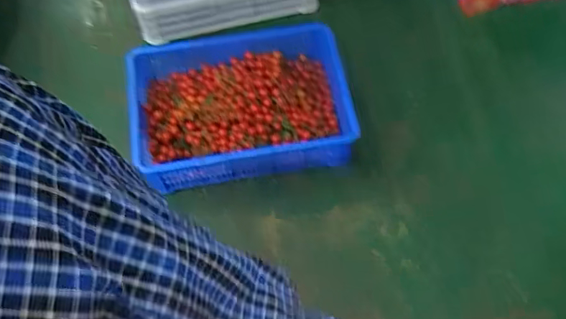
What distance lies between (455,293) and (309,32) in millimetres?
860

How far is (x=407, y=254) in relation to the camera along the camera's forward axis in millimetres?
1462

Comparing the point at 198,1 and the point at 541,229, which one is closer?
the point at 541,229

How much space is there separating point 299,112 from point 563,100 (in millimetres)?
796

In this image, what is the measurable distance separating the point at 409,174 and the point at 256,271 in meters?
1.346

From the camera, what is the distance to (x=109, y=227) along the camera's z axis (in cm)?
17.6

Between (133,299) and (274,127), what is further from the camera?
(274,127)

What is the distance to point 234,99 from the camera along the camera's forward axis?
1.519 m

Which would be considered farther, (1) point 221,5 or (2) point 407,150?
(1) point 221,5

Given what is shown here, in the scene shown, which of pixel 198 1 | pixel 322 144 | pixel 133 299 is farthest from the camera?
pixel 198 1

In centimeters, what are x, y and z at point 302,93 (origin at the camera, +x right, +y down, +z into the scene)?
(6.1, -20.1, 157.5)

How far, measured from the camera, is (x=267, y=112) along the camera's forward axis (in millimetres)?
1510

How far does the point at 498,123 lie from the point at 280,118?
663 mm

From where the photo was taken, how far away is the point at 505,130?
5.106ft

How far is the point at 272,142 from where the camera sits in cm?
150.9

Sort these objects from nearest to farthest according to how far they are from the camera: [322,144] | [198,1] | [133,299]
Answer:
[133,299] → [322,144] → [198,1]

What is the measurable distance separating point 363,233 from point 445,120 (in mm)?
431

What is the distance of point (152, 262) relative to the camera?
18.4cm

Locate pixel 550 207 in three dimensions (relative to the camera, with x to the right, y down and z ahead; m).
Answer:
(0.784, 0.142, 1.506)

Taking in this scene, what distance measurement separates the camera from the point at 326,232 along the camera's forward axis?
1.526 meters

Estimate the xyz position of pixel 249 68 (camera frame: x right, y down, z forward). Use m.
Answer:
(-0.104, -0.282, 1.593)

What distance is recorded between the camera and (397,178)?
5.035 feet

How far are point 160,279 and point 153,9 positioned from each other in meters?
1.600
